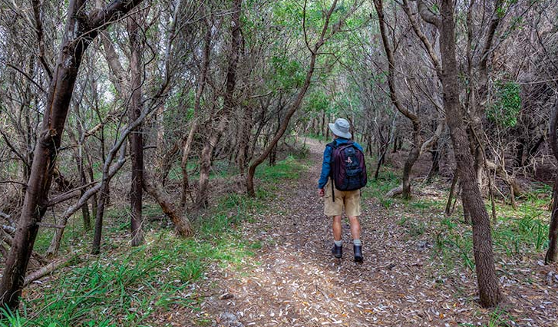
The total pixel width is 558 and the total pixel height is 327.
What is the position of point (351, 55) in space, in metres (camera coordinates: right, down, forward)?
(2.31, -3.44, 9.69)

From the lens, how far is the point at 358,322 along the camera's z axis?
10.4ft

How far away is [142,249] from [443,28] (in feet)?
15.8

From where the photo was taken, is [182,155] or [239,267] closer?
[239,267]

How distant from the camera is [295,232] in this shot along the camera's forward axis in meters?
5.90

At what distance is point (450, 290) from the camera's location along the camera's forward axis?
354cm

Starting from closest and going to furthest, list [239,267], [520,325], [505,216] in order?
[520,325] → [239,267] → [505,216]

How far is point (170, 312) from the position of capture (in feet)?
10.5

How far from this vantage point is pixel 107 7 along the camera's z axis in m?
2.77

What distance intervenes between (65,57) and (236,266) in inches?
123

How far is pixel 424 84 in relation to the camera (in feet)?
22.4

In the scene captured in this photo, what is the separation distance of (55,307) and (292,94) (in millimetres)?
8248

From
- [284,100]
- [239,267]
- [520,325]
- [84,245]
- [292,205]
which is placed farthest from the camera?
[284,100]

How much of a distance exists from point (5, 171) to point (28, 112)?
4.55 feet

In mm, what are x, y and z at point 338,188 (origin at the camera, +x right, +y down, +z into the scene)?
(846, 357, 4315)

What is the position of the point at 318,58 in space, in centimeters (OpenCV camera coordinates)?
(146, -382, 1110)

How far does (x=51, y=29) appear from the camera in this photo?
4450 millimetres

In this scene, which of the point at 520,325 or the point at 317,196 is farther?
the point at 317,196

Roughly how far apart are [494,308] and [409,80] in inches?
228

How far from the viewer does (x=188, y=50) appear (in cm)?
497

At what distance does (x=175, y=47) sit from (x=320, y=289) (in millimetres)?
4003

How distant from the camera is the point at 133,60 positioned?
171 inches

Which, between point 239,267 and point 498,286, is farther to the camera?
point 239,267
